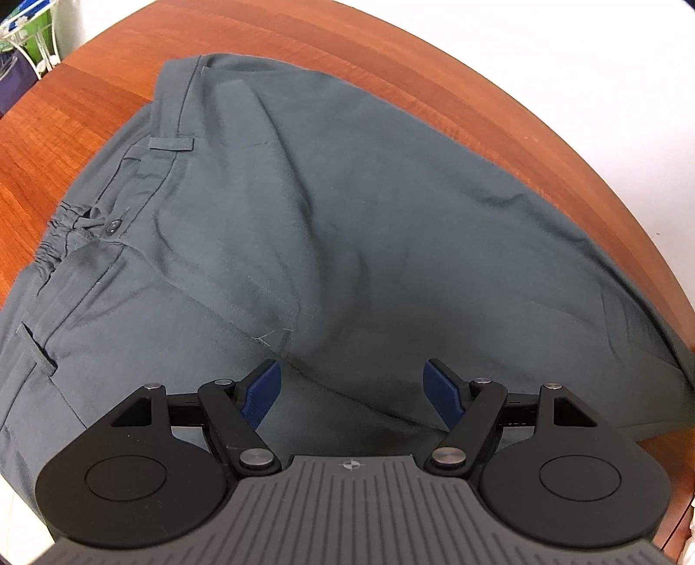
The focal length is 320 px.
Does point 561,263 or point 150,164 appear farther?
point 561,263

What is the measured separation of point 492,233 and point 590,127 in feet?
1.054

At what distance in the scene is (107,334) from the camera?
16.4 centimetres

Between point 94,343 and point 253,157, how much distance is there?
170mm

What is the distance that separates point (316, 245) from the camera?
0.693ft

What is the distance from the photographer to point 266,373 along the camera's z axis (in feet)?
0.385

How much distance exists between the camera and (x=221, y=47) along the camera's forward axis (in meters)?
0.285

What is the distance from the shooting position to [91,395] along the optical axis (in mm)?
150

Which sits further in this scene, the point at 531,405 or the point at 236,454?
the point at 531,405

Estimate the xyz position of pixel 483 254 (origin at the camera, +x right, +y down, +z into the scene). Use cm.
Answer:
(10.9, -2.8, 25.9)

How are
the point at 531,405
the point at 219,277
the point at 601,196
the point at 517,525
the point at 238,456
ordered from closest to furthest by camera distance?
the point at 517,525 < the point at 238,456 < the point at 531,405 < the point at 219,277 < the point at 601,196

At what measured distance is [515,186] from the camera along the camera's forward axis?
288 millimetres

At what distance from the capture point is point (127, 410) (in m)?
0.073

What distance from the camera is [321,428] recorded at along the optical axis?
182 mm

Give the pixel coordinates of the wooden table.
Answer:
(65, 126)

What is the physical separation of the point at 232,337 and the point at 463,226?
7.85 inches

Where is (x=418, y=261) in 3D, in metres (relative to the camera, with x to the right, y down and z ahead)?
(0.048, -0.019, 0.239)

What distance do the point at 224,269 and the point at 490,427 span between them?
0.174 meters
